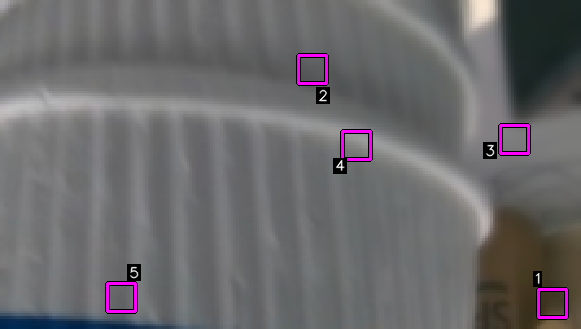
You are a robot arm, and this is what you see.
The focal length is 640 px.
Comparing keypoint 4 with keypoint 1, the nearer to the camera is keypoint 4.
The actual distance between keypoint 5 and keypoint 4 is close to 3 cm.
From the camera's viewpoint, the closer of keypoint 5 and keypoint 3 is keypoint 5.
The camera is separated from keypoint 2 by 7 cm.
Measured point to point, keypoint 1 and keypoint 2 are 289 cm apart.
